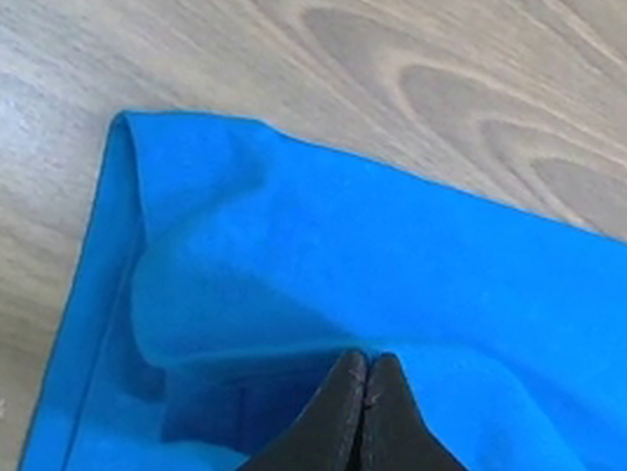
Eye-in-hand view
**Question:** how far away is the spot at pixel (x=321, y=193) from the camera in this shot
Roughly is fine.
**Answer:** 277 millimeters.

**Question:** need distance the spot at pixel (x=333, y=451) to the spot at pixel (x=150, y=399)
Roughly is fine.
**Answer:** 171 millimeters.

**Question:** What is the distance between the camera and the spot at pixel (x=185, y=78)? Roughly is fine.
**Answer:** 264 millimeters.

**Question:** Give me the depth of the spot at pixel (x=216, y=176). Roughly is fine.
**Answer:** 266 millimeters.

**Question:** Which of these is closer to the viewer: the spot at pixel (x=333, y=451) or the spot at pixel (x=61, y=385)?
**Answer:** The spot at pixel (x=333, y=451).

